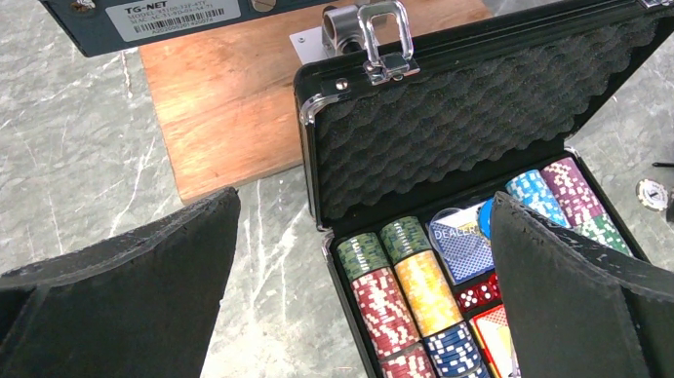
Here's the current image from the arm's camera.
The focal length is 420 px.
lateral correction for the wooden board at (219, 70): Left.
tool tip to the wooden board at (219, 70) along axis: 0.300 m.
